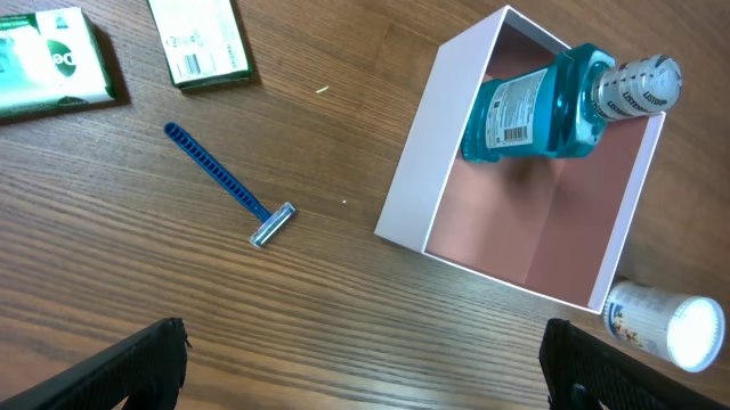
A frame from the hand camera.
Question: Would moving the gripper right in the camera's view bring it closer to the white cap at (x=637, y=89)?
1. yes
2. no
Answer: 1. yes

Question: Pulling the white cap at (x=637, y=89) toward the side edge of the photo it's closest to: right or left?
1. left
2. right
Answer: 2. right

